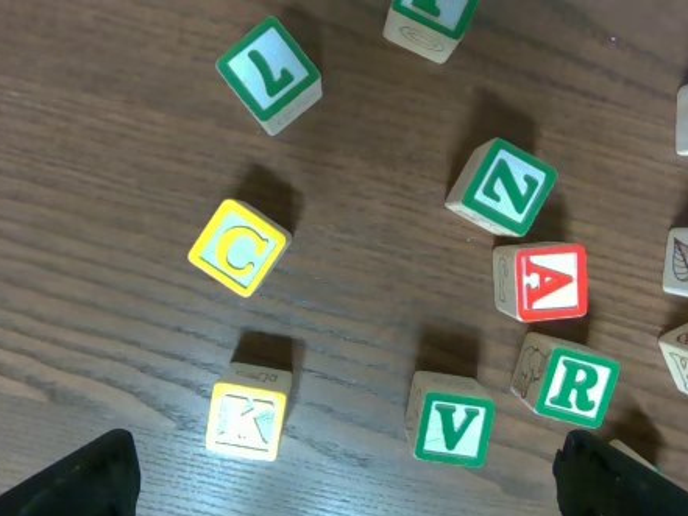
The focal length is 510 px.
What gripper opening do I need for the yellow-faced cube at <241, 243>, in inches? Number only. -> 1.2
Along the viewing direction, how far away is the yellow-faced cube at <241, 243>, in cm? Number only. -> 20.0
